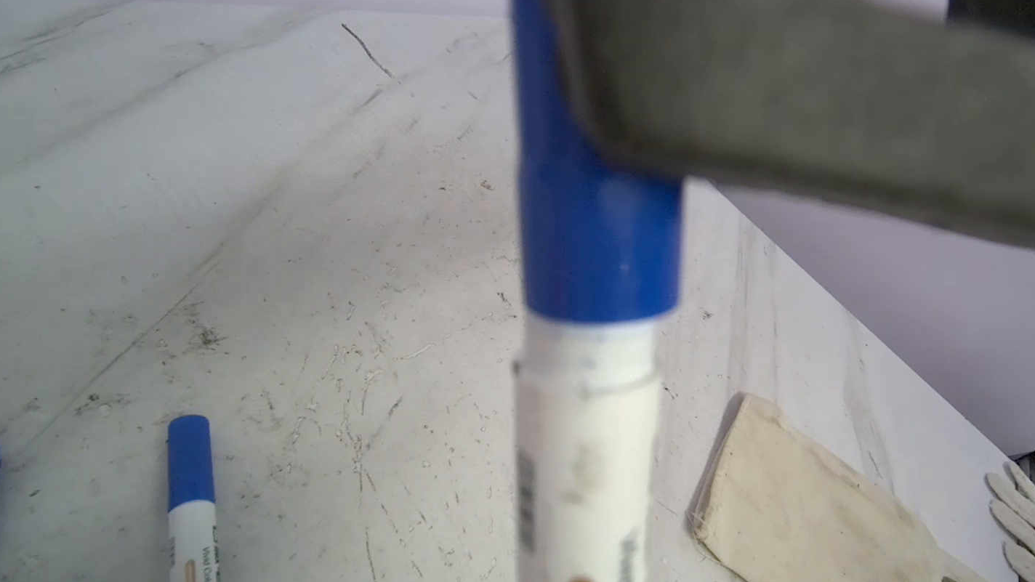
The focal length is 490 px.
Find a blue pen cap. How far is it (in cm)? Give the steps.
Location: (190, 441)
Edge pixels: (190, 415), (191, 500)
Apparent size = sqrt((191 - 190)**2 + (500 - 415)**2) = 85 px
True size ~ 3.2 cm
Distance from the camera = focal length * true size / apparent size = 490 * 3.2 / 85 = 18.4 cm
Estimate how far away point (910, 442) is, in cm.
42.4
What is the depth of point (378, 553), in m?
0.205
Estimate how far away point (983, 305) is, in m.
0.505
